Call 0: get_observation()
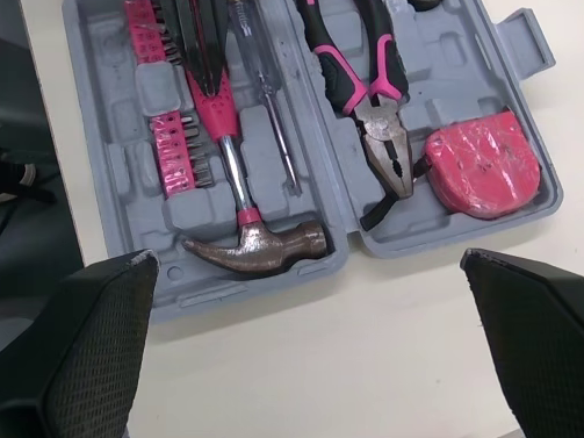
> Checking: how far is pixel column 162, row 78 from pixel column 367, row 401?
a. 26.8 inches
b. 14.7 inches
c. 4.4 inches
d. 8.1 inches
d.
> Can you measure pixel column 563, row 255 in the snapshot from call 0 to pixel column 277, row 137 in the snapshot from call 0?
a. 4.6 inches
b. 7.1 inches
b.
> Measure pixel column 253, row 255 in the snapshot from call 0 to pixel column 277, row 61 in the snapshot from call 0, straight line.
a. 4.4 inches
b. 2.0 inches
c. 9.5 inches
a.
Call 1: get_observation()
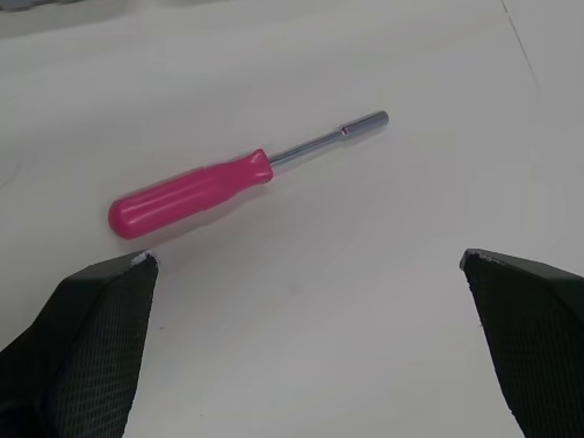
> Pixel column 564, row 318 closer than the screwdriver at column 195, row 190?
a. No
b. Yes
b.
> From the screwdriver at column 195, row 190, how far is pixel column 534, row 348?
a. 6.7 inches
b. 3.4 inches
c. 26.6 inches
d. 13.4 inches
a.
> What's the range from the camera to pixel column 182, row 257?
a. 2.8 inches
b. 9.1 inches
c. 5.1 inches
b.
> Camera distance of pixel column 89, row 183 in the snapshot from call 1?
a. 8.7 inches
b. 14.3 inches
a.
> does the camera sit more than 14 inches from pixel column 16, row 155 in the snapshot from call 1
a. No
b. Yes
a.
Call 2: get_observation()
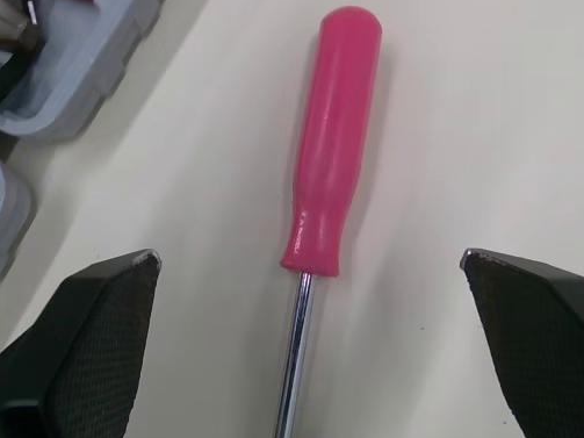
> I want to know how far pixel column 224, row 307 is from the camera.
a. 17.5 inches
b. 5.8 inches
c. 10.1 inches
b.
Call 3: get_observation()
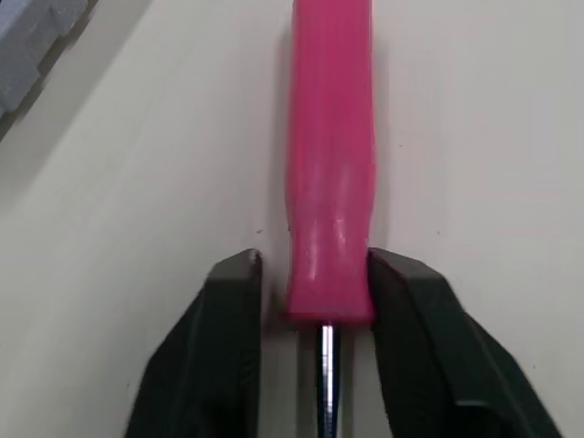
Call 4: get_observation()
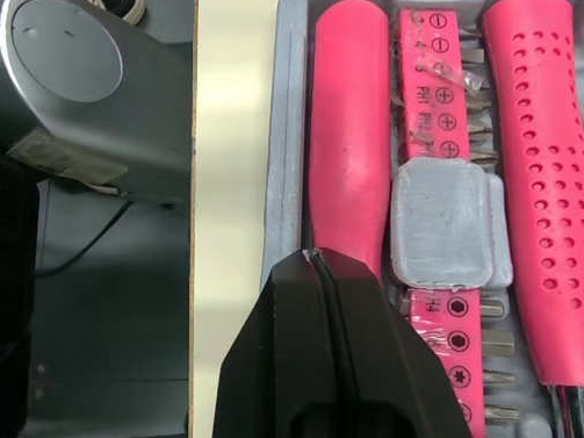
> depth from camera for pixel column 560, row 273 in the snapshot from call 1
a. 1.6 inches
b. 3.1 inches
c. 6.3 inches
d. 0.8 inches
b.
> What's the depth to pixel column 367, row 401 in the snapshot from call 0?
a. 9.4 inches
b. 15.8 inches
a.
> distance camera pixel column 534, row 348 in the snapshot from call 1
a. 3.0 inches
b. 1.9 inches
a.
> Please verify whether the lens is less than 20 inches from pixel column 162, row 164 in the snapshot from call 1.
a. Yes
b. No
a.
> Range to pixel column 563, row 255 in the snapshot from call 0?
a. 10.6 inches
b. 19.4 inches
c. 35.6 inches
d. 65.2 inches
a.
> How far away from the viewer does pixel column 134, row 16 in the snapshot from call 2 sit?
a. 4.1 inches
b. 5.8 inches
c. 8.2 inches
b.
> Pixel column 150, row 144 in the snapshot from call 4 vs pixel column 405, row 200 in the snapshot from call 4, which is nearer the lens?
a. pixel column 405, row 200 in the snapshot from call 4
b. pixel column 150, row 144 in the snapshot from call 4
a.
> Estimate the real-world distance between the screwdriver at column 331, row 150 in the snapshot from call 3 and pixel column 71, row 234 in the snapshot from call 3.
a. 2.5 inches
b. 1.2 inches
a.
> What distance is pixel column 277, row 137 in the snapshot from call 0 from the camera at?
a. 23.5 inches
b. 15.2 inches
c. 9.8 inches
c.
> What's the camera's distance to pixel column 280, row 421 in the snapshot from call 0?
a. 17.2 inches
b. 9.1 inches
b.
